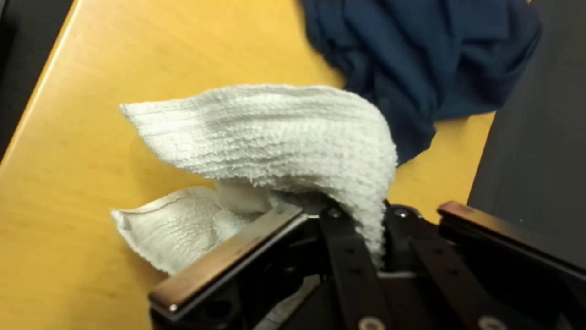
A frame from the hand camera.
Checking the towel near [274, 133] against pixel [446, 24], the farther from the camera turns out to be pixel [446, 24].
The camera's distance to pixel [353, 65] comes out to 11.2 inches.
Of pixel [478, 309] and pixel [423, 158], the camera is farther from pixel [423, 158].
In the depth comparison of pixel [377, 214] and pixel [231, 267], the closer one is pixel [231, 267].
distance from pixel [423, 158] to the towel near [274, 133] is roughly 11.2 inches
